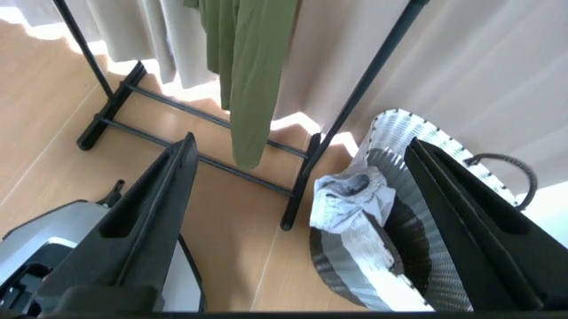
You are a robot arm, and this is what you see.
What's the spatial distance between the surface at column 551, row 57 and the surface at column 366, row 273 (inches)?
Somewhere around 24.8 in.
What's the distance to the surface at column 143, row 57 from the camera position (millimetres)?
Approximately 958 mm.
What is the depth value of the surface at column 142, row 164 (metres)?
It's about 0.962 m away.
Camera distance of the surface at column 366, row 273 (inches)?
Depth: 25.4 in.
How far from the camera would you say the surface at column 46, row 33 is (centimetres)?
It's 102.7 cm away.
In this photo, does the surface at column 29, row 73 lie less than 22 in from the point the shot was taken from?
No
